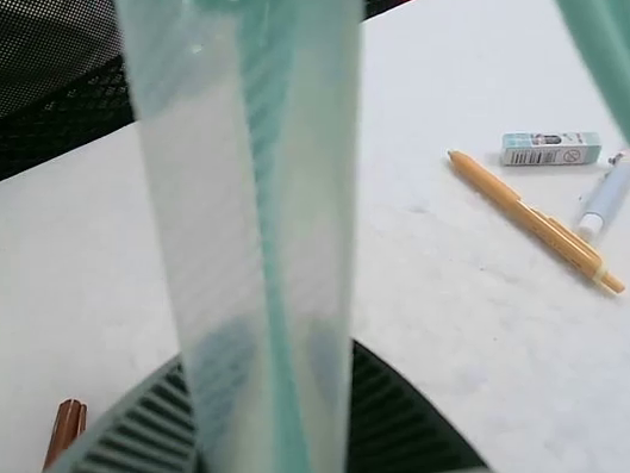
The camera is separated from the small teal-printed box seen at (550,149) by 12 inches.
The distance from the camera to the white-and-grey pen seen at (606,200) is 11 inches.
